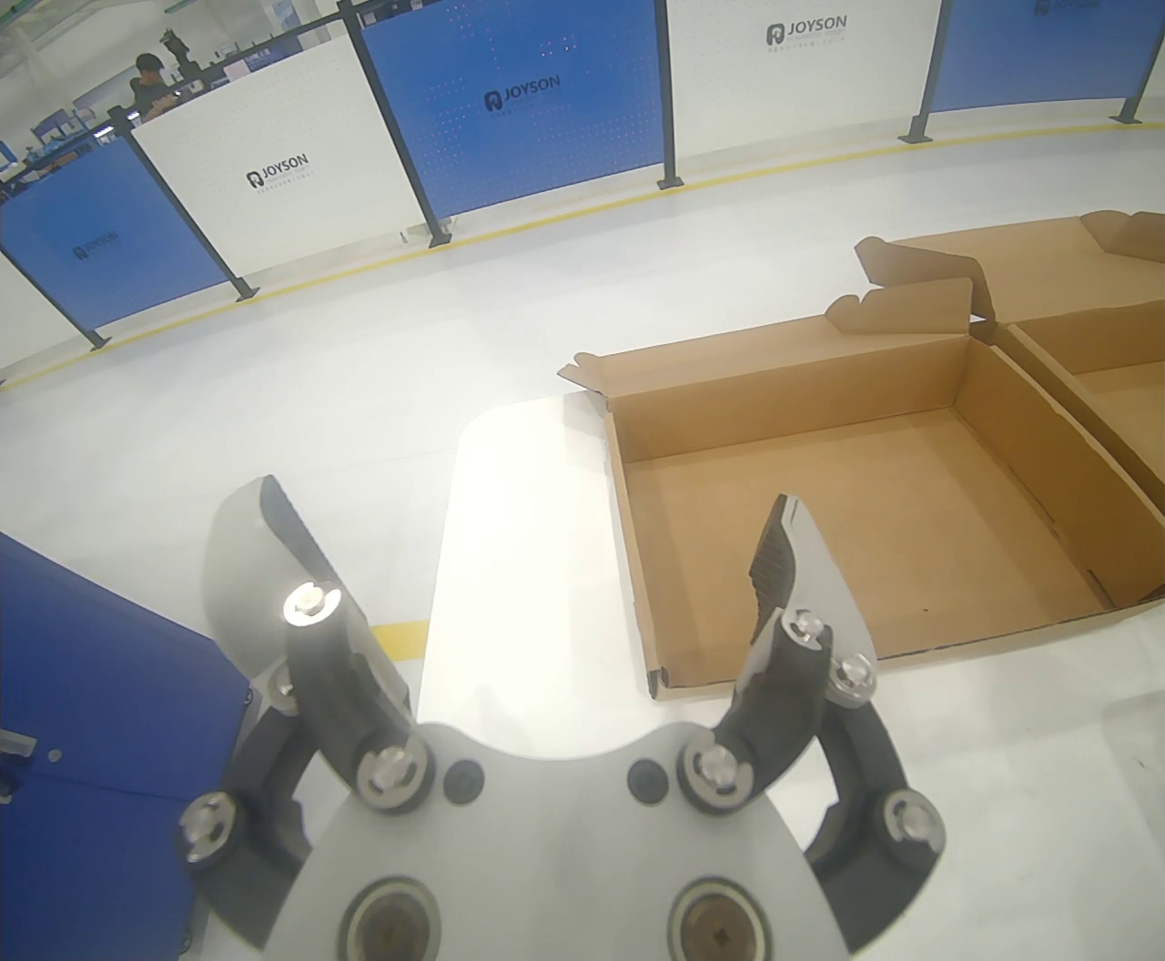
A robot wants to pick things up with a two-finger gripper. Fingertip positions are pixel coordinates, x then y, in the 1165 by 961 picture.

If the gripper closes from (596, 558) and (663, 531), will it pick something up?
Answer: Yes

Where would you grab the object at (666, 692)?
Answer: [[609, 548], [650, 533]]

